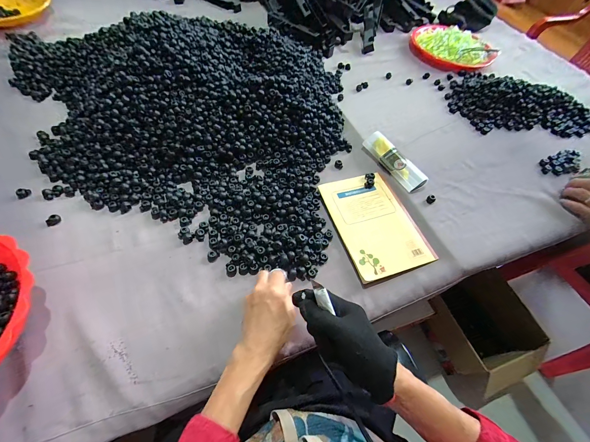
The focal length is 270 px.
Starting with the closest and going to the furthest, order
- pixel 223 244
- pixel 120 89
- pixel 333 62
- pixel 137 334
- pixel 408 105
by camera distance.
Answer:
pixel 137 334, pixel 223 244, pixel 120 89, pixel 408 105, pixel 333 62

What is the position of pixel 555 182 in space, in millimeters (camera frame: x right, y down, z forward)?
(550, -81, 571)

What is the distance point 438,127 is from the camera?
2.122 feet

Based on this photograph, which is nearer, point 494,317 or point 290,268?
point 290,268

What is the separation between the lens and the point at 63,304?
38.6 centimetres

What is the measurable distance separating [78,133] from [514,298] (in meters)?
1.176

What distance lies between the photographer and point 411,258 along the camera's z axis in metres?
0.458

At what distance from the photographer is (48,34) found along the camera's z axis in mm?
807

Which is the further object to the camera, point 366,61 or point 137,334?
point 366,61

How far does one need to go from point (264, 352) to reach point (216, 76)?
54.5cm

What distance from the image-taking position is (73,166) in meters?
0.501

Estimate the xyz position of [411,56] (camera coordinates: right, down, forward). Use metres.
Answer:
(0.378, -0.532, 0.876)

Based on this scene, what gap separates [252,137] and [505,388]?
3.480 feet

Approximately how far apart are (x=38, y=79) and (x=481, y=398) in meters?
1.439

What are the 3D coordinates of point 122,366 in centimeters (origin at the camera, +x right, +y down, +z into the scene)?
(-22.1, 18.6, 34.6)

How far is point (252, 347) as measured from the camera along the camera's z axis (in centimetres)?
31.8

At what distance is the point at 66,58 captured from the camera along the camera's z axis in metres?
0.660

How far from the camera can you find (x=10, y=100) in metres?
0.616

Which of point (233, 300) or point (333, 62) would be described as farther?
point (333, 62)

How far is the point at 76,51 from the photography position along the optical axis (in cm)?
66.1

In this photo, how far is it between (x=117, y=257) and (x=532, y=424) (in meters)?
1.221

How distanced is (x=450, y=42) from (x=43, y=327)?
3.935 feet

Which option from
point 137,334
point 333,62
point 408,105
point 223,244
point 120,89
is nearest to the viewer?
point 137,334
